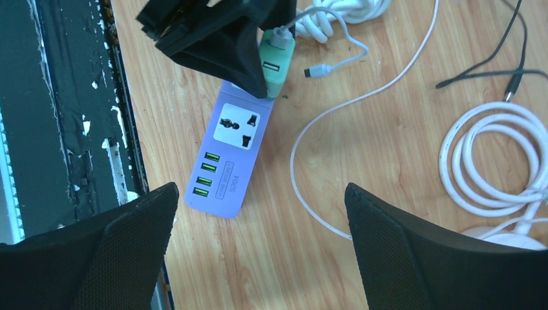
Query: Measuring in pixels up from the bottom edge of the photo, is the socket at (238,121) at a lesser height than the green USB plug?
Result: Yes
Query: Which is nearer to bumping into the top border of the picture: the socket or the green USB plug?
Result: The green USB plug
